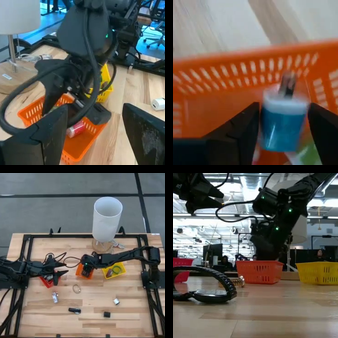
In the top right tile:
How far off is pixel (327, 75) from whoever took this picture? Somewhere near 11.4 centimetres.
How far off is the orange bin at (205, 80) from whoever took this picture? Somewhere near 12.0 centimetres.
How far off is pixel (331, 31) from whoever took this picture? Somewhere near 16.3 centimetres.
How far off is pixel (260, 20) from whoever took this picture? Somewhere near 16.7 centimetres.
How far off is pixel (292, 10) from whoever took this picture? Somewhere near 17.0 centimetres.
